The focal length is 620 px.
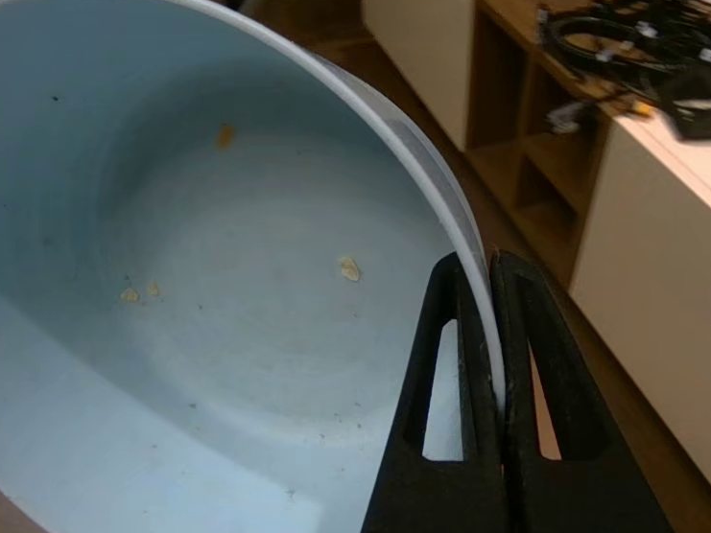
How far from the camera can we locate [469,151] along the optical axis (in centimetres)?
114.4

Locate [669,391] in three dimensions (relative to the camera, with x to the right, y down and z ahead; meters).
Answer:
(0.389, 0.155, 0.715)

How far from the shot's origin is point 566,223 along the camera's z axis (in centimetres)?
98.3

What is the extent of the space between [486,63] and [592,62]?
302 mm

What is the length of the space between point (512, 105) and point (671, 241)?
1.715 feet

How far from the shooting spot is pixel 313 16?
6.361 ft

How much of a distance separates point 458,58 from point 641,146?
0.511 metres

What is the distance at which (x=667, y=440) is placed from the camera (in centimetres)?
83.3

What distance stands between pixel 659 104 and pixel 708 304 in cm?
23.5

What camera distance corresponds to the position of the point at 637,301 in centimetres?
73.4

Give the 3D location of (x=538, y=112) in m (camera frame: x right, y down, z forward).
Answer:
(0.269, -0.224, 0.882)

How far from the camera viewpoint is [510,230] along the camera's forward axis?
1.190 metres

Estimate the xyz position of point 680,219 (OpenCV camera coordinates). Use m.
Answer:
(0.341, -0.050, 0.610)

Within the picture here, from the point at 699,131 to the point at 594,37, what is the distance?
9.97 inches

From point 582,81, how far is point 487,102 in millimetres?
350

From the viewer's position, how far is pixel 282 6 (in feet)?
6.566

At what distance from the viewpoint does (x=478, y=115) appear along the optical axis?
42.99 inches

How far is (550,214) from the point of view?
100.0 centimetres
